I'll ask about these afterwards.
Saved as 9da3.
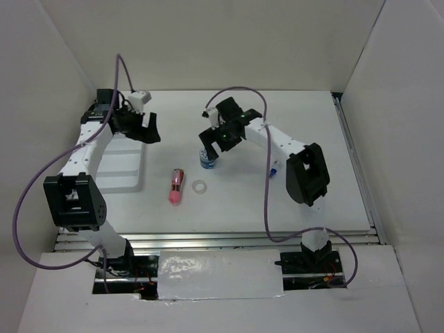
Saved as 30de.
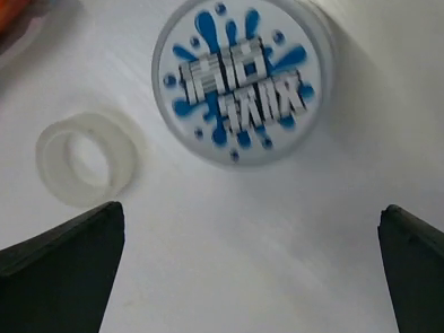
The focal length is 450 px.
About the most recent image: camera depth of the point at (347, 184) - 225 millimeters.
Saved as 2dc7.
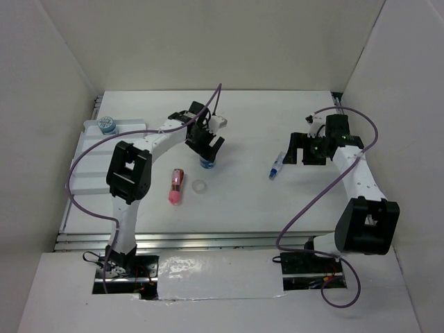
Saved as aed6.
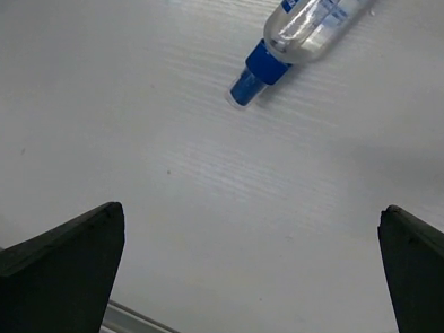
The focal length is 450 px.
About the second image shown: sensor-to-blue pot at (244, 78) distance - 149 millimeters.
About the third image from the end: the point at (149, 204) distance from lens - 265 millimeters.
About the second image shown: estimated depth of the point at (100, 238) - 133 millimeters.
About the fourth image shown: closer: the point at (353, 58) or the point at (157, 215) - The point at (353, 58).
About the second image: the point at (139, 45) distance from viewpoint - 233 millimeters.
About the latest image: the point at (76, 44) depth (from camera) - 335 millimeters.
